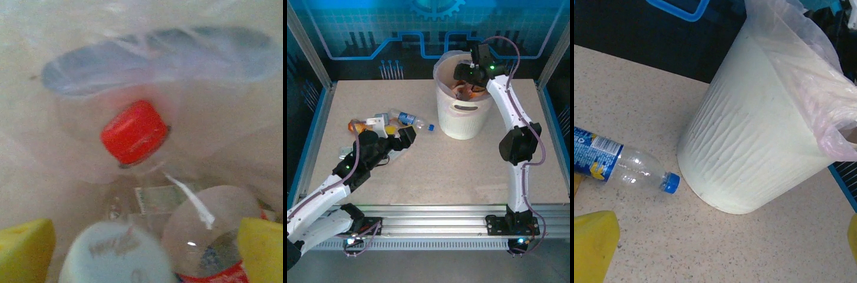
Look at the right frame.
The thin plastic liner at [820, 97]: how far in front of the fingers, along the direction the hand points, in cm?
16.2 cm from the fingertips.
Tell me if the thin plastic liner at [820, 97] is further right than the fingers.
yep
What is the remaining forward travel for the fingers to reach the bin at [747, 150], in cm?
Roughly 20.3 cm.
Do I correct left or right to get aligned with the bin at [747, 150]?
The bin at [747, 150]? right.
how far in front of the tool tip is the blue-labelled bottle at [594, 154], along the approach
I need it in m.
I'd say 0.187 m.
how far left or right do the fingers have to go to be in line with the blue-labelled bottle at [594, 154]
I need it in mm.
My estimate is 179 mm to the left.
